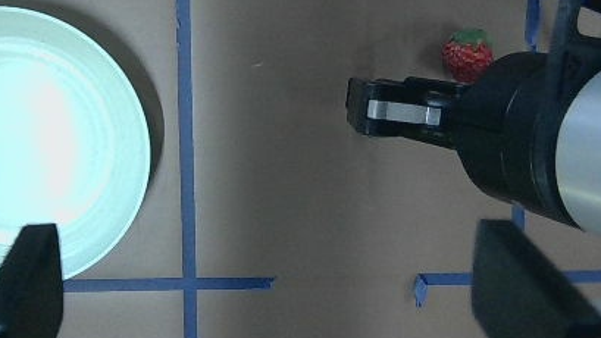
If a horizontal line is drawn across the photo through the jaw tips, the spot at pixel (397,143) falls above it.
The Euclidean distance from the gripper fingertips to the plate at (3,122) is 35.7 centimeters.
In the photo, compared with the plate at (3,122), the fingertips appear lower.
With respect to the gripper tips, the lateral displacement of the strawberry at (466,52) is 14.3 centimeters to the right.
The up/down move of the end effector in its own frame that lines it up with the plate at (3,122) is 6.0 centimeters down.
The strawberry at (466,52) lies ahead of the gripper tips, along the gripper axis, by 29.2 centimeters.
